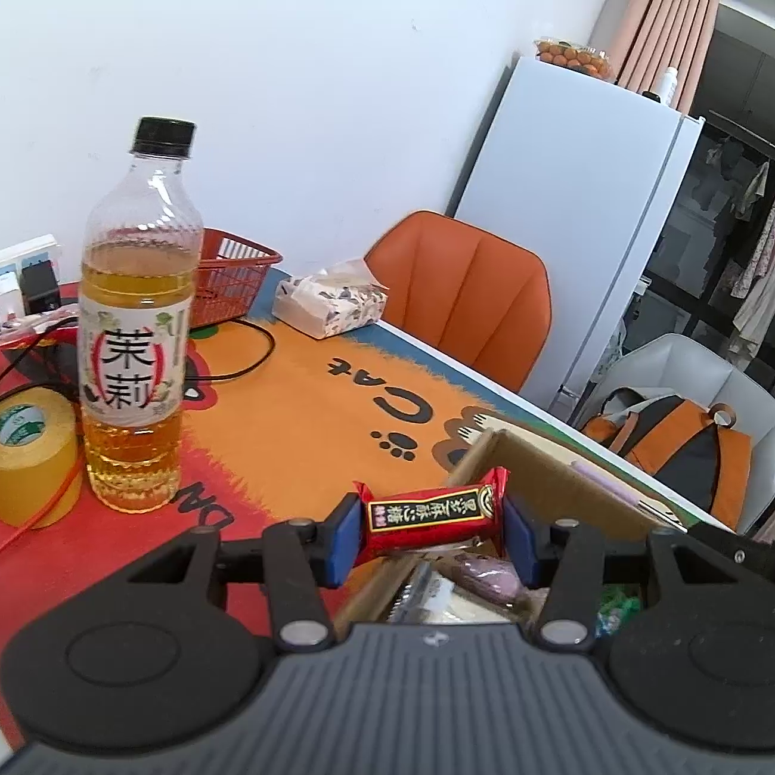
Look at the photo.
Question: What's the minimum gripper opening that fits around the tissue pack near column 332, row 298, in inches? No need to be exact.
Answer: 3 inches

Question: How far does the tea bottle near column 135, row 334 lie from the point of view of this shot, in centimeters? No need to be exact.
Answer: 17 centimeters

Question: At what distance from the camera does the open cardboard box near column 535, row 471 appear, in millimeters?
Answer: 269 millimeters

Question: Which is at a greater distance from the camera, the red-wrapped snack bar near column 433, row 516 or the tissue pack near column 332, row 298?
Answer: The tissue pack

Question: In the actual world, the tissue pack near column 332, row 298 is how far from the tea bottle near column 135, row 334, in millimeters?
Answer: 372 millimeters

